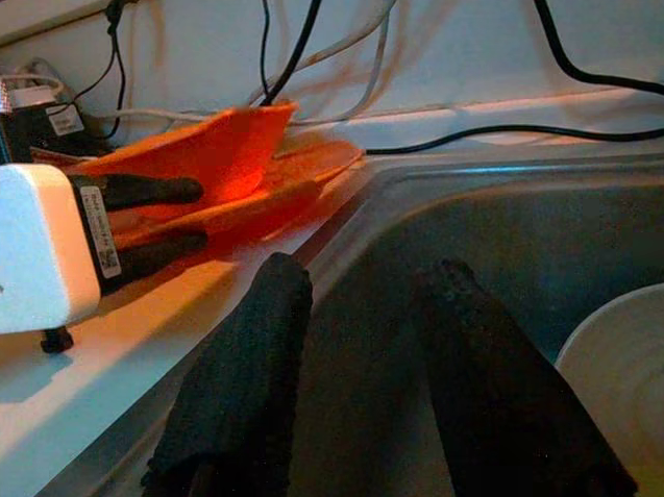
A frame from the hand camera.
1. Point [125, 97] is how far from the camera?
539mm
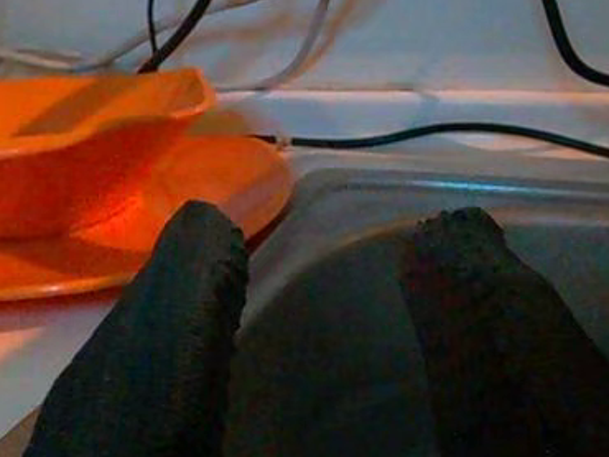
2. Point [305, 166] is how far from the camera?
394mm
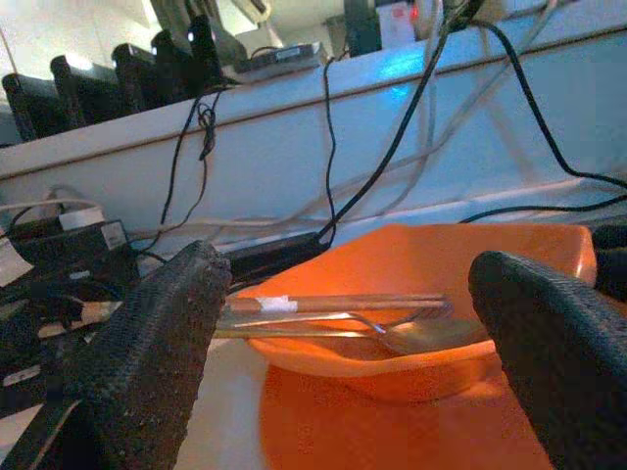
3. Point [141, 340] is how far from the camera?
65mm
